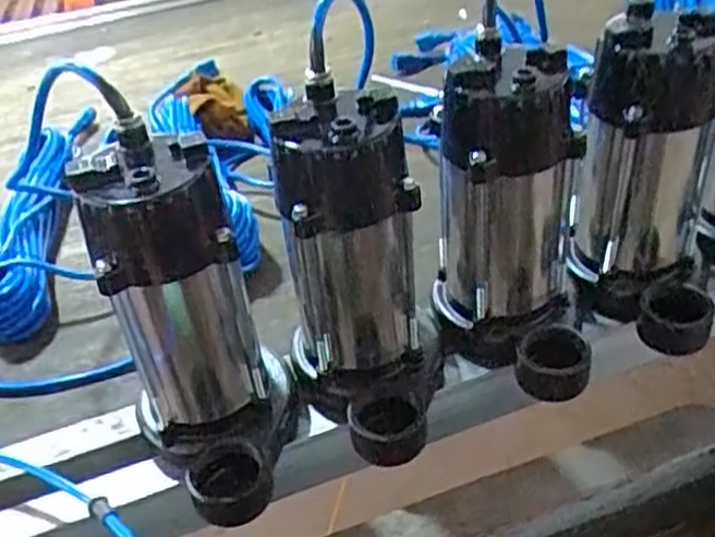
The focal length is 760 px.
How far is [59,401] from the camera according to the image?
659 millimetres

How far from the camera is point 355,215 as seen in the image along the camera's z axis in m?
0.51

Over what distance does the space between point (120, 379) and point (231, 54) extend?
2.390 ft

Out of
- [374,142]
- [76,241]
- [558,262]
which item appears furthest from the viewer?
[76,241]

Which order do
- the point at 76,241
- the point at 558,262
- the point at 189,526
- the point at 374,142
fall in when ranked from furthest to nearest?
the point at 76,241
the point at 558,262
the point at 189,526
the point at 374,142

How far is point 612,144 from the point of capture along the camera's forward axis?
606 millimetres

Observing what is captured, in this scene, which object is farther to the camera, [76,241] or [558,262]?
[76,241]

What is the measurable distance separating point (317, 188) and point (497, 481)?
24.6 centimetres

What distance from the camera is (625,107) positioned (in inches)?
22.32

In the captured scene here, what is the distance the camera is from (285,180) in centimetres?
51.4

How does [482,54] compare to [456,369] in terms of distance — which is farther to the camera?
[456,369]

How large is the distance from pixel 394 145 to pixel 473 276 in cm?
16.5

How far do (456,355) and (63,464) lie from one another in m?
0.32

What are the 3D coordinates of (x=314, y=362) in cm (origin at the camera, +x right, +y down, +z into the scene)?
(-3.4, 7.5, 60.5)

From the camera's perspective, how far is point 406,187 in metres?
0.51

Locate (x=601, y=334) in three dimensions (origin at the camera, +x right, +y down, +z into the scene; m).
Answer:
(0.210, 0.057, 0.660)

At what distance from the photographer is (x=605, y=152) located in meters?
0.62

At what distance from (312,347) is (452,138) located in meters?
0.19

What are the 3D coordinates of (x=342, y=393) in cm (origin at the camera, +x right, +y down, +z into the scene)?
(-1.2, 9.8, 59.9)

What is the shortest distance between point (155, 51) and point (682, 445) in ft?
3.35

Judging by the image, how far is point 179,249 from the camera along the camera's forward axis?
0.49 metres

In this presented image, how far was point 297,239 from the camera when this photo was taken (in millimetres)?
514

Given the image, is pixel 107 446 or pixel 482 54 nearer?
pixel 482 54
